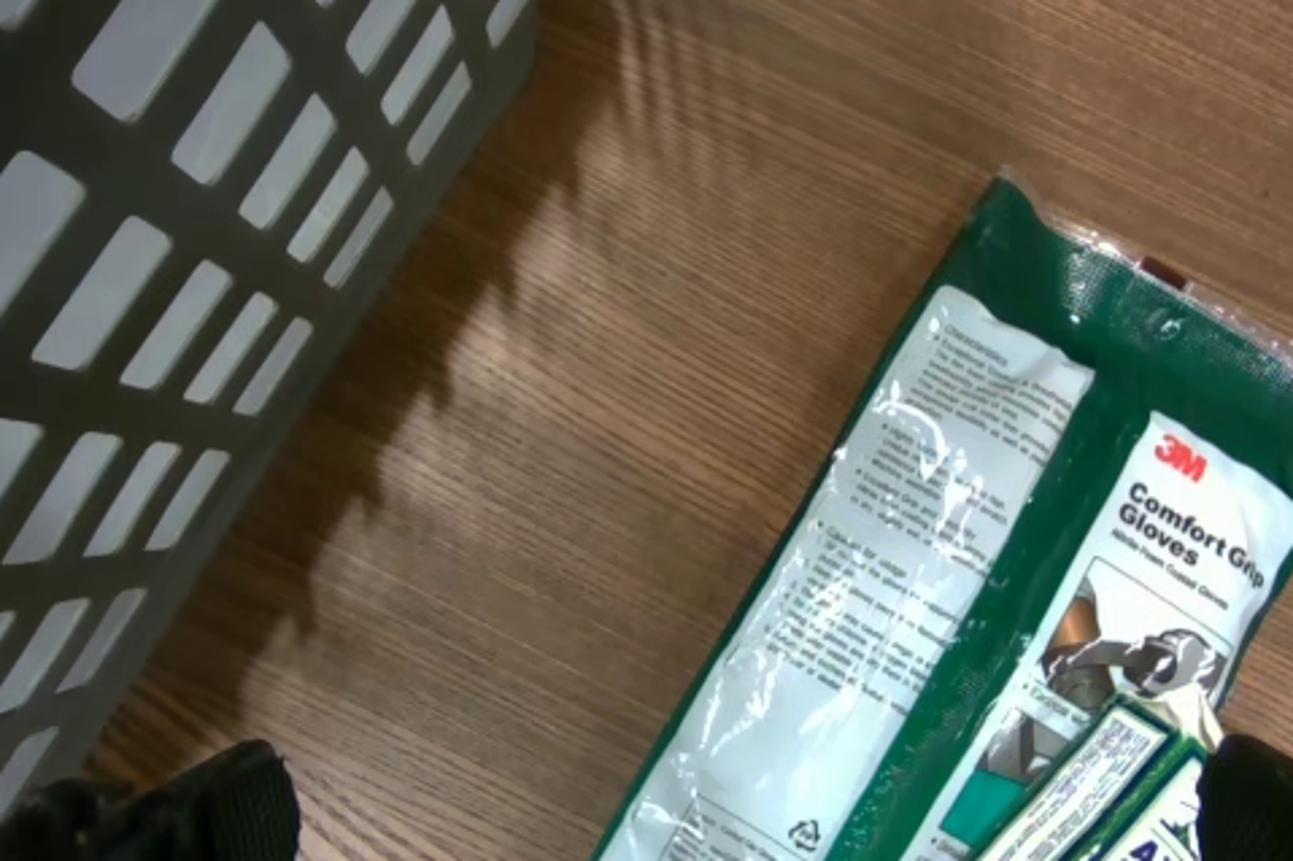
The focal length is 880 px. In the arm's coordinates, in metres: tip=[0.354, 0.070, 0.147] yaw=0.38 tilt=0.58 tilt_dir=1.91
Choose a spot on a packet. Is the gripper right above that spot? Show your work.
Packet: pixel (819, 746)
Spot straight below the gripper: (733, 671)
Error right in the image ≈ 0.023 m
Error up in the image ≈ -0.019 m
Image right, in the arm's axes = (cos(yaw), sin(yaw)) = (cos(0.38), sin(0.38)) = (0.929, 0.371)
Image up, in the arm's axes = (-sin(yaw), cos(yaw)) = (-0.371, 0.929)
Move = error right × image right + error up × image up = 0.023 × (0.929, 0.371) + (-0.019) × (-0.371, 0.929) = (0.028, -0.009) m
New position = tip + move = (0.354, 0.070) + (0.028, -0.009) = (0.382, 0.061) m
Length of the move = √(0.028² + (-0.009)²) = 0.029 m
Lined up (within 0.02 m)? 0.029 ≥ 0.02, so no
